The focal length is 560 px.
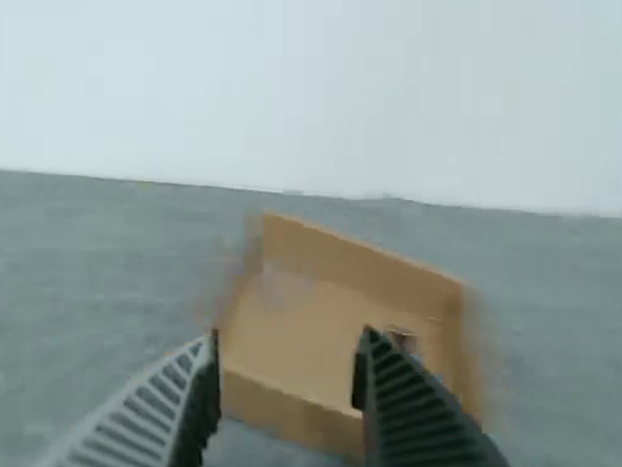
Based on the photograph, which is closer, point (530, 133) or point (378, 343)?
point (378, 343)

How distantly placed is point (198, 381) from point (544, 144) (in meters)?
0.62

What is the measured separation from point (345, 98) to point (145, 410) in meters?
0.48

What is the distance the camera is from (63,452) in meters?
0.08

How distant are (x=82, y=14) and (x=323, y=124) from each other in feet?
0.78

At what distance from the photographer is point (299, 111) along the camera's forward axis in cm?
54.5

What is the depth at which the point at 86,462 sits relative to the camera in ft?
0.27

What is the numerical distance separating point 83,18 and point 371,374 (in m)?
0.41

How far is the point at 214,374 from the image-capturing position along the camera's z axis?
11.9 centimetres

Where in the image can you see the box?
(381, 282)

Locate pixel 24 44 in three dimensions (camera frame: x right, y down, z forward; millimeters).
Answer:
(-222, -147, 430)

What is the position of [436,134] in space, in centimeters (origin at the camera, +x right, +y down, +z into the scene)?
(13.0, -10.3, 60.2)

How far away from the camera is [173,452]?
85mm

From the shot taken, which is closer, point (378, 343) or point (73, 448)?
point (73, 448)

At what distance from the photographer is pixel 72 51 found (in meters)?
0.44

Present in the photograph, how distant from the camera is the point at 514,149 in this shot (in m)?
0.64

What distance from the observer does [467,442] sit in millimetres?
86
